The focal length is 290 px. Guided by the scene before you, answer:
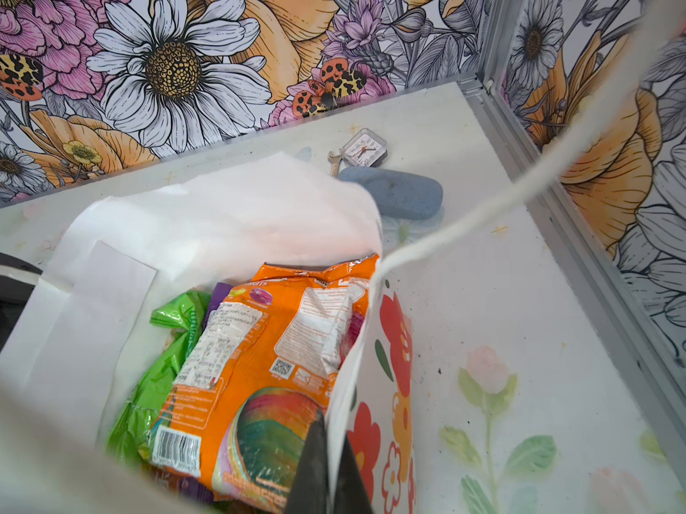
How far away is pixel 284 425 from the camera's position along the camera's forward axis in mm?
139

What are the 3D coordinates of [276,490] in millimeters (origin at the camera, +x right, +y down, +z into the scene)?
(-30, 99, 124)

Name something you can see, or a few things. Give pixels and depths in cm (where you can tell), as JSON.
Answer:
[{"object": "orange snack", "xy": [275, 356], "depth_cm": 16.8}, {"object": "metal wrench", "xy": [335, 162]}, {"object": "small square clock", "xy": [365, 147], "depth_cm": 48.5}]

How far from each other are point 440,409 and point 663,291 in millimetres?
289

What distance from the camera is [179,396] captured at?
0.163 meters

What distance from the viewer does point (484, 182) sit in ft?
1.458

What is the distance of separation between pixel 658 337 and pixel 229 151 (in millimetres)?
700

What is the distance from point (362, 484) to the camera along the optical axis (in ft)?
0.204

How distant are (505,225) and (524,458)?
0.843ft

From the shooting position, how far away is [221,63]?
514mm

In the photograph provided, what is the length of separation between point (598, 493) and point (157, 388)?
385 millimetres

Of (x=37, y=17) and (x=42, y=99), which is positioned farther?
(x=42, y=99)

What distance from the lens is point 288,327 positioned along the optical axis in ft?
0.598

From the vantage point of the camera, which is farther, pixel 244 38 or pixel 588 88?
pixel 244 38

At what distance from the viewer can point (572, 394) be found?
0.985 ft

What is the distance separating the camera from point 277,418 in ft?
0.464

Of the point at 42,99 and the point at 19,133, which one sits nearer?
the point at 42,99

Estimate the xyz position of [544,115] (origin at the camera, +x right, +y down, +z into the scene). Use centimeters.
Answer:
(32.0, -21.0, 49.4)
